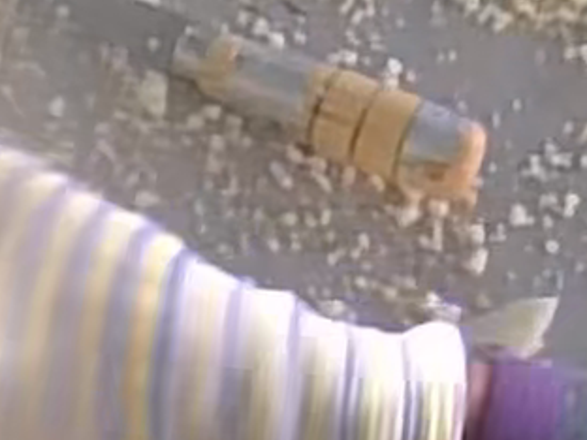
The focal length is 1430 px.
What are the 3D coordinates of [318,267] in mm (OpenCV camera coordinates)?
(7, 14, 418)

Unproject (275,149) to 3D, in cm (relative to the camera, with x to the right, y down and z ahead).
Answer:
(-0.5, -2.1, 43.2)

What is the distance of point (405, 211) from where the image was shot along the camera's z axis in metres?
0.427

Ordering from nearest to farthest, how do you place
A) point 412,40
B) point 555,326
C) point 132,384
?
point 132,384, point 555,326, point 412,40

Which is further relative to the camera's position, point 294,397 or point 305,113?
point 305,113

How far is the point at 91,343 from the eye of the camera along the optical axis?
0.236 m

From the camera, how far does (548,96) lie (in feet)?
1.481

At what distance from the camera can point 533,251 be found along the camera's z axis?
426mm

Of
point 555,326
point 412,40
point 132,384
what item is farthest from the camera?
point 412,40

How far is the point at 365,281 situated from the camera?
416mm

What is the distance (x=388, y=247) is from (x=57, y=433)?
8.00 inches

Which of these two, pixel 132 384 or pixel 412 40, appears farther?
pixel 412 40

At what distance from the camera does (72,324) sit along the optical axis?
23.6cm

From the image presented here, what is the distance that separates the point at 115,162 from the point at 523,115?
127mm

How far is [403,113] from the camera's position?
1.341 feet

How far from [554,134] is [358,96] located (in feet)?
0.233

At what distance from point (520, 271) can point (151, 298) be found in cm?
20.0

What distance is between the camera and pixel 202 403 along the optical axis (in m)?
0.240

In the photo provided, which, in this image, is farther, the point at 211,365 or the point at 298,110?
the point at 298,110

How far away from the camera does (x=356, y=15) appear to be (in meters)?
0.458

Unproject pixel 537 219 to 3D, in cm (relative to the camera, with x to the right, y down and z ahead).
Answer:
(7.2, 0.0, 43.1)
